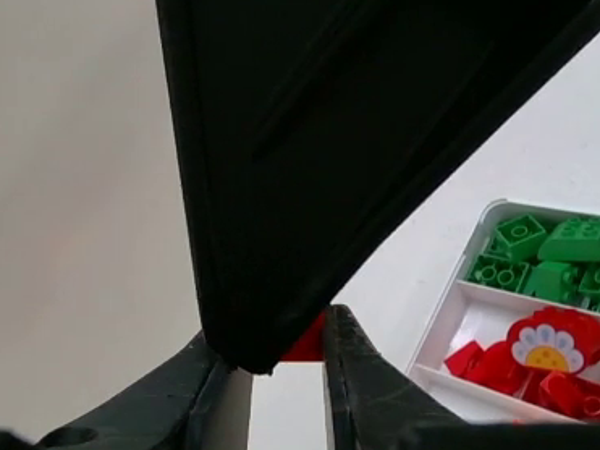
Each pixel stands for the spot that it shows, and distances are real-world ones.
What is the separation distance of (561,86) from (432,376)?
340 mm

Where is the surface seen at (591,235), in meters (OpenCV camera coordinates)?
(0.215, 0.008, 0.462)

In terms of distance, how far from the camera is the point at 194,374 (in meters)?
0.098

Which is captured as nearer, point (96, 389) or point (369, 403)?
point (369, 403)

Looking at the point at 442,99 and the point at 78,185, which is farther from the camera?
the point at 78,185

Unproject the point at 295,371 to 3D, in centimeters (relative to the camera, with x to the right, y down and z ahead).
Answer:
(-0.5, 14.4, 61.7)

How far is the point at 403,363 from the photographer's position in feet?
1.838

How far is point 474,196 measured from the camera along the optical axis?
62.7cm

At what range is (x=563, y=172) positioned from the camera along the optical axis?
1.917 ft

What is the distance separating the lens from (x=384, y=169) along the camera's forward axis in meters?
0.096

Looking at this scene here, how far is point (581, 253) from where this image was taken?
18.41 inches

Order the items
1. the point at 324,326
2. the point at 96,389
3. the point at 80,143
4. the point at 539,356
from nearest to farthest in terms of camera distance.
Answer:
the point at 324,326 → the point at 539,356 → the point at 80,143 → the point at 96,389

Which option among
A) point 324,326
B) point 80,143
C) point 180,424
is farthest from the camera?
point 80,143

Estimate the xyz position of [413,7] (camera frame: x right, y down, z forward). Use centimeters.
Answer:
(1.6, -3.0, 8.9)

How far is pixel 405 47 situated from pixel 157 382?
0.199ft

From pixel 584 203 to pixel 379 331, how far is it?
0.712ft

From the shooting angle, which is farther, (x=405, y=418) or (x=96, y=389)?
(x=96, y=389)

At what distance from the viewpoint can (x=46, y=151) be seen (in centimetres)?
55.0

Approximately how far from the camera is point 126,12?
0.576 m

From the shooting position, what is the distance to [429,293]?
589 millimetres

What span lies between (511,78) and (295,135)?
0.031 metres

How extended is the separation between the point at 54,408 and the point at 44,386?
27mm

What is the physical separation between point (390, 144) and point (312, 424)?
4.2cm
